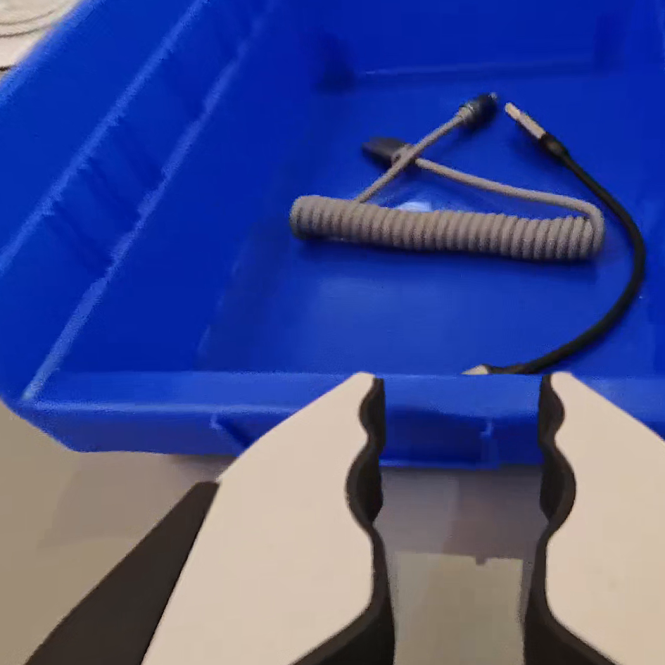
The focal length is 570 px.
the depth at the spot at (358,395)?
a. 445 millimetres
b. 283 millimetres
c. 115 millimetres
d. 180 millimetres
c
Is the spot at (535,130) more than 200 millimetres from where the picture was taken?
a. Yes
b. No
a
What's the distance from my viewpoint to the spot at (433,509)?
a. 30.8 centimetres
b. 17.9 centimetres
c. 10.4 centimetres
b
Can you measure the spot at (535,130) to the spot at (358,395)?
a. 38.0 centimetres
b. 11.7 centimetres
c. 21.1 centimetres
c
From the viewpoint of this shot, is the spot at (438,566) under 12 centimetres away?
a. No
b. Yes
a
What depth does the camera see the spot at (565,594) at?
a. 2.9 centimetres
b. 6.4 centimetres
b
